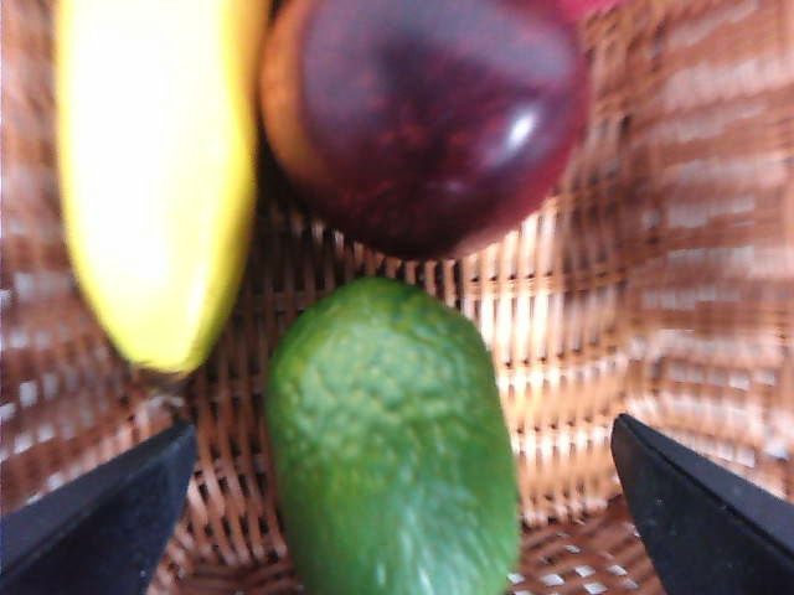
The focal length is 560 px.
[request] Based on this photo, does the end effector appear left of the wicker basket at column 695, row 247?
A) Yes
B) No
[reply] A
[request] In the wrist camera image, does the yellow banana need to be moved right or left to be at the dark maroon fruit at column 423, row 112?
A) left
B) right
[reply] B
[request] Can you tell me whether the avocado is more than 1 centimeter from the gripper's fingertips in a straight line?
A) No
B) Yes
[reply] B
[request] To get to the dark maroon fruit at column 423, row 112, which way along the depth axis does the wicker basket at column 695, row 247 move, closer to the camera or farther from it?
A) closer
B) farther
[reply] A
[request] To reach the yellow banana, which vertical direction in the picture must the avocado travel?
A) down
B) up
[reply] B
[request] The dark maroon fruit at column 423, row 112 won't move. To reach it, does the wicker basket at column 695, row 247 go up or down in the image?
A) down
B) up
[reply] B
